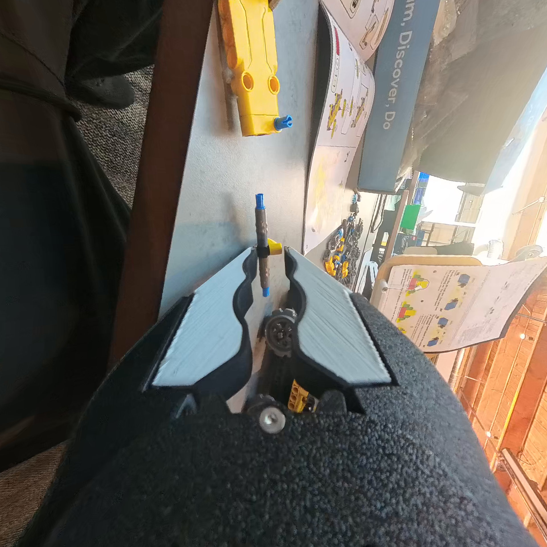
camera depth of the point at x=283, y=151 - 6.3in
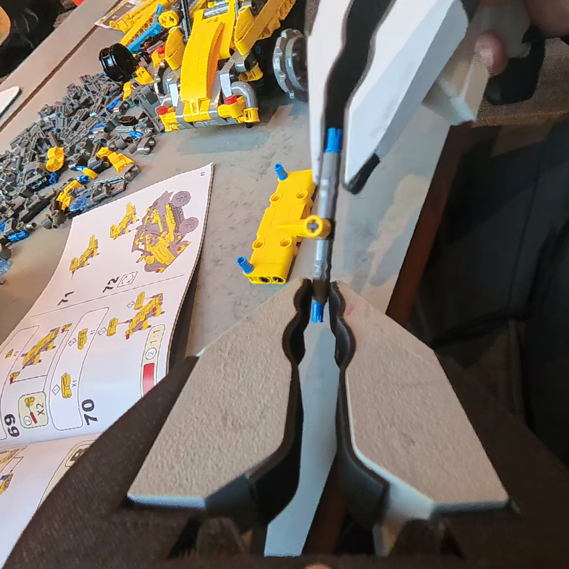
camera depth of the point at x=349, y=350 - 3.8in
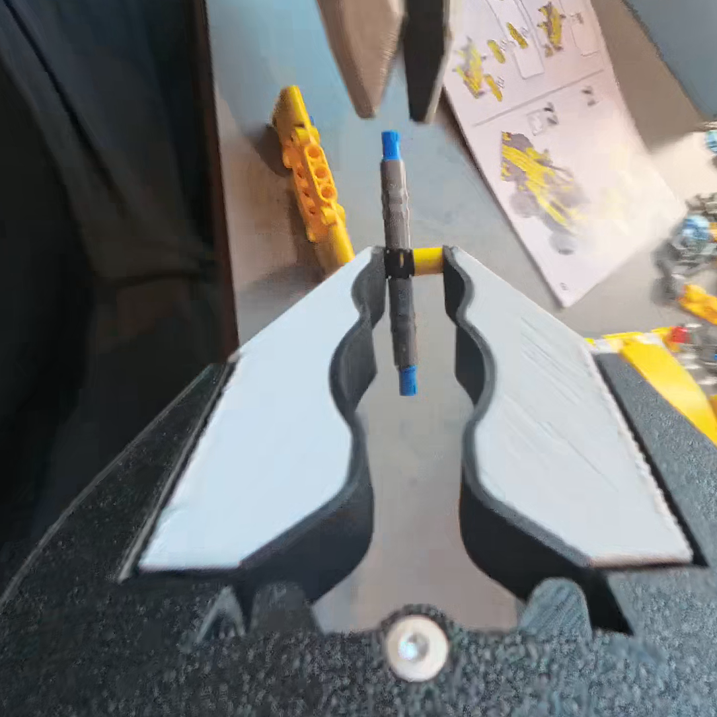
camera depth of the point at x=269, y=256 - 8.3in
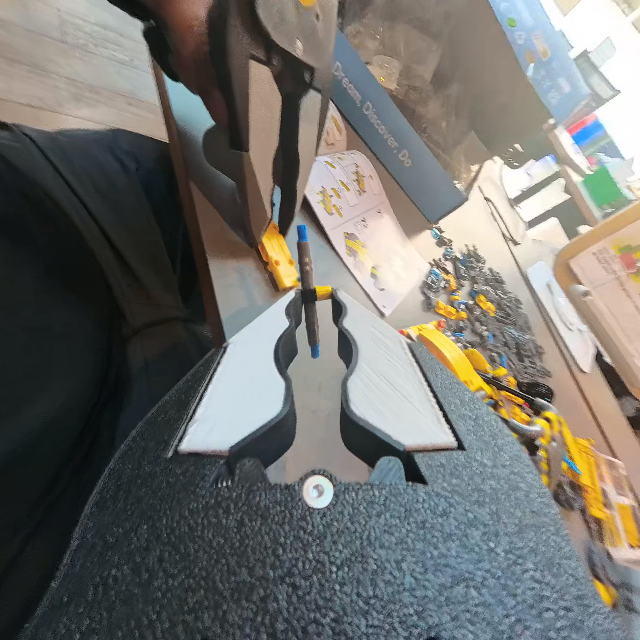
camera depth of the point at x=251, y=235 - 7.8in
